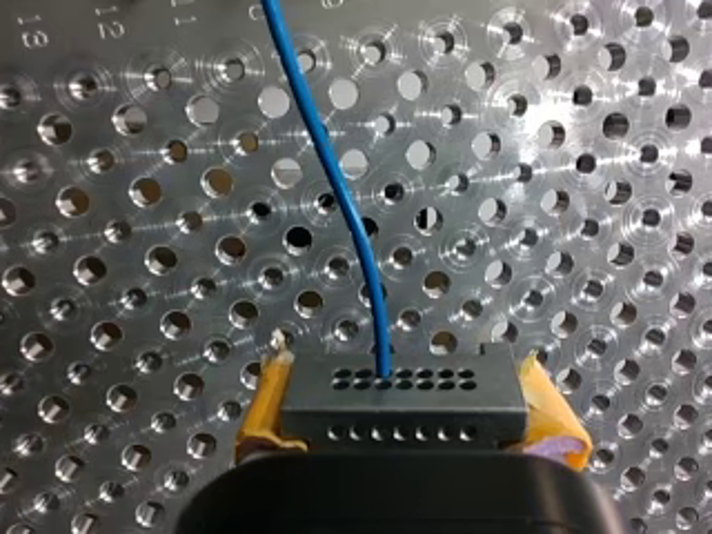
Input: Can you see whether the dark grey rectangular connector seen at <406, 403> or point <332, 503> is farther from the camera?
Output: the dark grey rectangular connector seen at <406, 403>
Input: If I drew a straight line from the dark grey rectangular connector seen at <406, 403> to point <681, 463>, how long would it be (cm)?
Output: roughly 16.3 cm
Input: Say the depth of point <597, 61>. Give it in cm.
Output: roughly 19.8 cm
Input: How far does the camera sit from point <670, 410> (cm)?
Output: roughly 22.4 cm
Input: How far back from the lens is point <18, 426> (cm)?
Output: roughly 20.8 cm
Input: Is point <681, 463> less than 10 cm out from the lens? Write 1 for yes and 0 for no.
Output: 0
